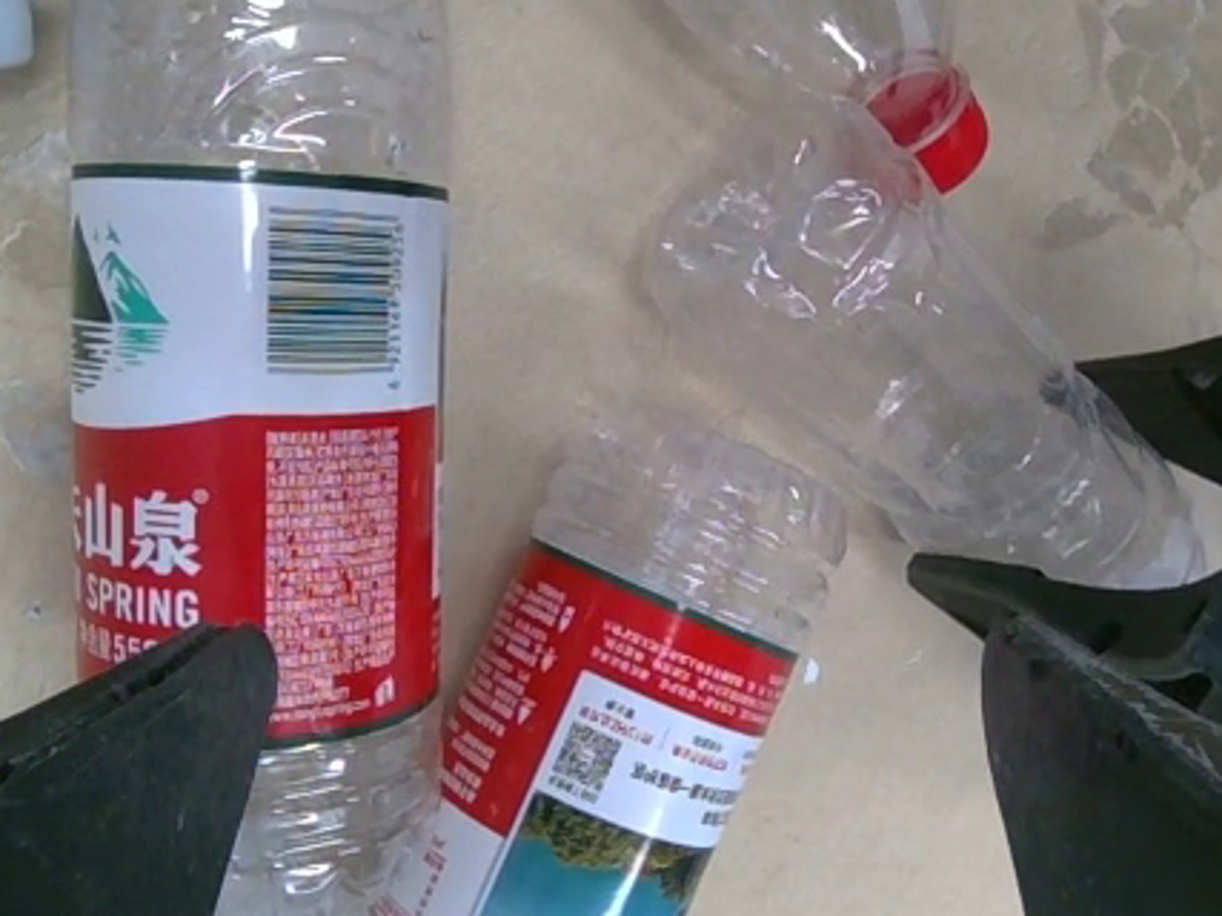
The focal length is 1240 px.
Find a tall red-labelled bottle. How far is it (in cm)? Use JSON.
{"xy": [264, 459], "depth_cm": 18.9}
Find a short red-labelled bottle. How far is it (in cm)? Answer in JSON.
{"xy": [608, 800], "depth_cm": 23.1}
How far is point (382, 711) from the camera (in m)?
0.206
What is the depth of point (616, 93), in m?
0.281
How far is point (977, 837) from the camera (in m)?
0.376
